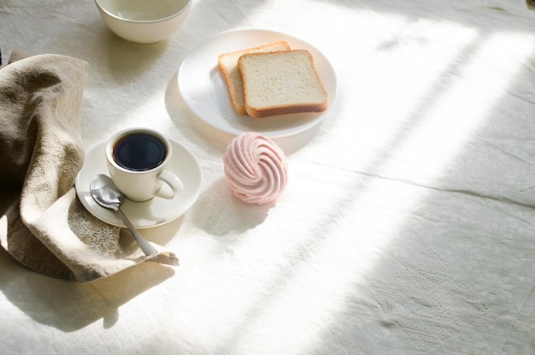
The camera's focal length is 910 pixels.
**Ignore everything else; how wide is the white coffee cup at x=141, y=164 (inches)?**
2.9 inches

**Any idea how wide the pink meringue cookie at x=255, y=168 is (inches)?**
2.7 inches

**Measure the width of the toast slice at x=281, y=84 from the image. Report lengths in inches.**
4.3 inches

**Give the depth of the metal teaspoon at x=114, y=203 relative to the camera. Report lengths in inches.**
39.2 inches

